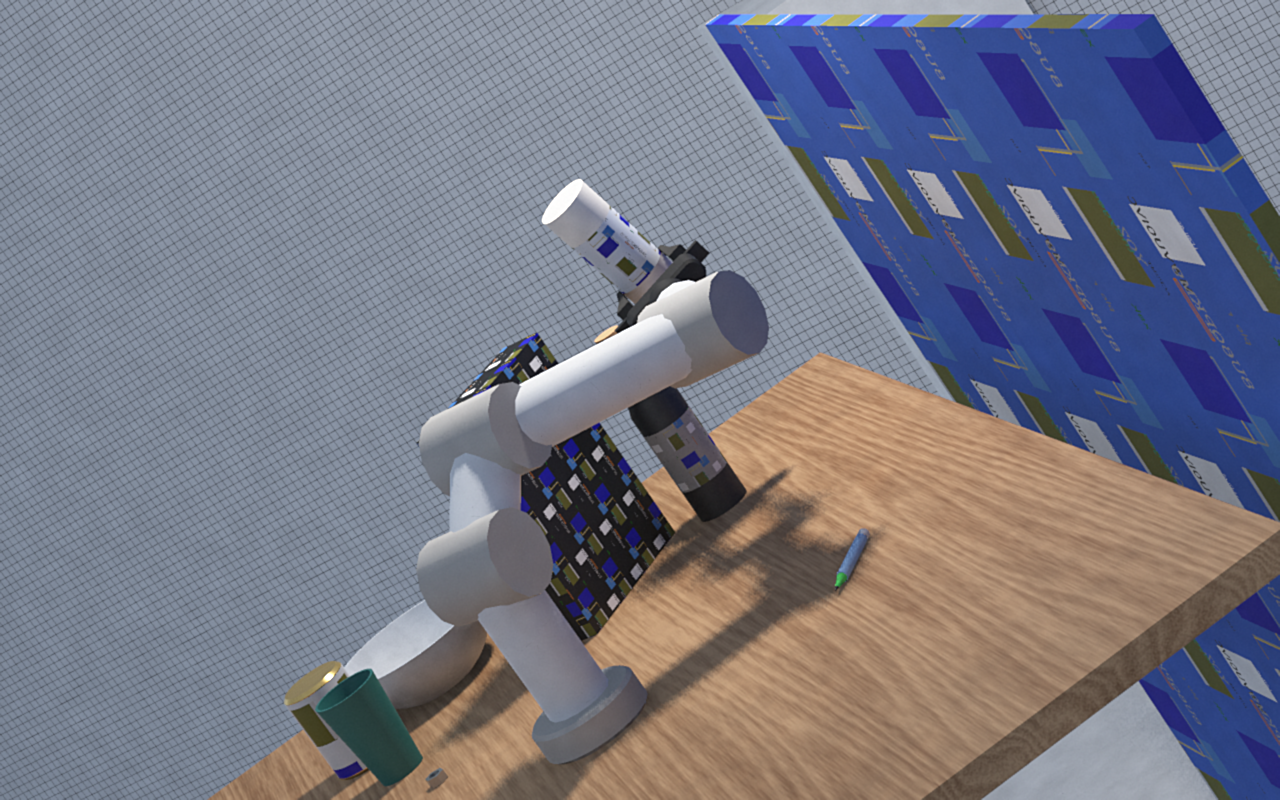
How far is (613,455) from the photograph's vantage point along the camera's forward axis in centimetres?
347.2

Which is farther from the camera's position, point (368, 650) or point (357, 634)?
point (357, 634)

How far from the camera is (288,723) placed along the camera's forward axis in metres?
6.63

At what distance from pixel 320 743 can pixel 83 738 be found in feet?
11.64

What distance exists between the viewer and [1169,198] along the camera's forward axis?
2614 mm

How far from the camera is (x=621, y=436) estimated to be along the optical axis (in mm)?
6042

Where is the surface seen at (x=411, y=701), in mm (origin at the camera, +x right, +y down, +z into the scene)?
(-248, 327, 3478)

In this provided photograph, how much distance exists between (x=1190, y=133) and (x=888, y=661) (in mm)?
571

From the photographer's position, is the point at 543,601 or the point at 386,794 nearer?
the point at 543,601

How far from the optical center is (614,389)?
308.7cm

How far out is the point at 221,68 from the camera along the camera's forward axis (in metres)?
5.96

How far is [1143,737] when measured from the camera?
4.56 meters

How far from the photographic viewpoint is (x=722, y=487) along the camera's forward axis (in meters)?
3.46

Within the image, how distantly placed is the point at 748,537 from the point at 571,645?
352mm

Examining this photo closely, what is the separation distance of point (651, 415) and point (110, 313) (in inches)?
120.60

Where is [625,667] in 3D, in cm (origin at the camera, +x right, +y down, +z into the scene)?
(-1.4, 25.7, 307.9)

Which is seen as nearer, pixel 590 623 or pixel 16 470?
pixel 590 623

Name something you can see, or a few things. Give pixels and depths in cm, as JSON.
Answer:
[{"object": "nut", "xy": [436, 778], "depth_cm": 322.5}, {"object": "bottle", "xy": [605, 240], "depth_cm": 334.1}]
